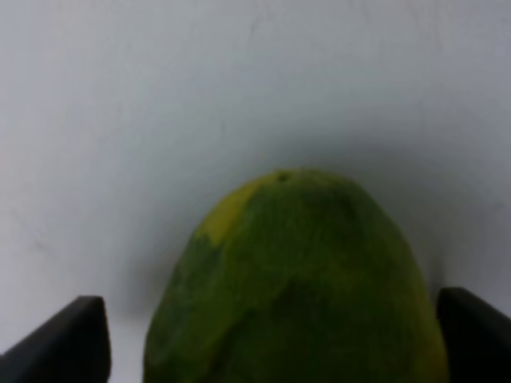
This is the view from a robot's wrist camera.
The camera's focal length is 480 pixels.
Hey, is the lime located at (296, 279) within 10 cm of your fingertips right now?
yes
